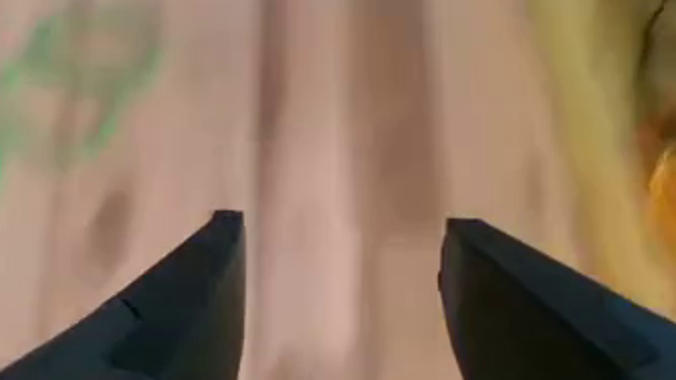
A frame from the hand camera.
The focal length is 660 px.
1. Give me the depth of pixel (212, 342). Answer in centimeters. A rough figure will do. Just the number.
8
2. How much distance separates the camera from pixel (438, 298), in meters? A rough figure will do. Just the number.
0.28
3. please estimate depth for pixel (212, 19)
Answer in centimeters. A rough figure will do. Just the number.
33
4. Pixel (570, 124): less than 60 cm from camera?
yes
